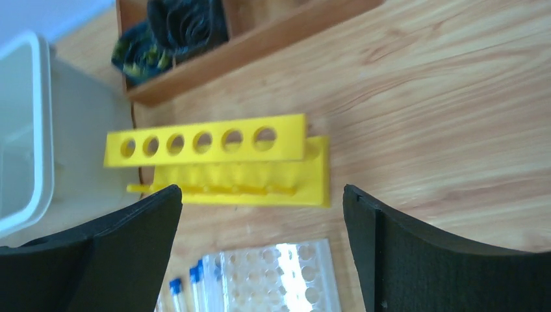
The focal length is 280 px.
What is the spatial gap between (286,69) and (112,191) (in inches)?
10.30

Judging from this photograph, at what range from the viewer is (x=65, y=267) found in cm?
6.5

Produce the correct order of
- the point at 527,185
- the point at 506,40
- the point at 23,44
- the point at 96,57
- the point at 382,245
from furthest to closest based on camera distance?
the point at 96,57 > the point at 23,44 > the point at 506,40 > the point at 527,185 > the point at 382,245

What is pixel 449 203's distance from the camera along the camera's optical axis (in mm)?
259

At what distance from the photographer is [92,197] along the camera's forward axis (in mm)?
310

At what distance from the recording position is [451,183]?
261mm

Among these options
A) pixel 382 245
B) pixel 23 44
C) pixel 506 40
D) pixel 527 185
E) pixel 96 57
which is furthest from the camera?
pixel 96 57

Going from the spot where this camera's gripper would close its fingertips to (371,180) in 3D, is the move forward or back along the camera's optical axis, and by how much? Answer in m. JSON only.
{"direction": "forward", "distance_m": 0.138}

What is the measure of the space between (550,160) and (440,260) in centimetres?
26.7

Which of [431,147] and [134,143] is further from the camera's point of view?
[134,143]

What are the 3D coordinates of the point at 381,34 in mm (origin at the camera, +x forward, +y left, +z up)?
(310, -122, 134)

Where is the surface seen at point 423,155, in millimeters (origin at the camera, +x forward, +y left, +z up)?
(274, -149, -1)

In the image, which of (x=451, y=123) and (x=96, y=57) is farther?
(x=96, y=57)

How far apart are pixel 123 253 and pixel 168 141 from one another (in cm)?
20.1

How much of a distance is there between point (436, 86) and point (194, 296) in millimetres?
358

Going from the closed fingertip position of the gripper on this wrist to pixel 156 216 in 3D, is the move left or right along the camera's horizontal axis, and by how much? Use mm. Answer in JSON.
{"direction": "left", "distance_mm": 42}

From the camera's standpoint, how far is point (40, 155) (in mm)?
261

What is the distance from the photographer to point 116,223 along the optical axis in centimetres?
9.0

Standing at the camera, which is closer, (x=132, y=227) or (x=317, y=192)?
(x=132, y=227)

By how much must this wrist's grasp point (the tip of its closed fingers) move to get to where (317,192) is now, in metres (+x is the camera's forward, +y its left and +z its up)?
(0.143, -0.052, -0.020)

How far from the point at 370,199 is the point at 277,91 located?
0.250 meters

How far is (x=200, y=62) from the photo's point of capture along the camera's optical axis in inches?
13.44

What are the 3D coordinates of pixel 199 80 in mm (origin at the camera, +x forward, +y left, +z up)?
(375, 99, 100)

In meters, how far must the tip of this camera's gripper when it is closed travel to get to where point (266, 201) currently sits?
0.163

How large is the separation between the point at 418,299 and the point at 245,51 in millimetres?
322

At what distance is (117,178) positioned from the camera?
35.3cm

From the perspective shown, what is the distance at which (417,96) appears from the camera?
0.935 ft
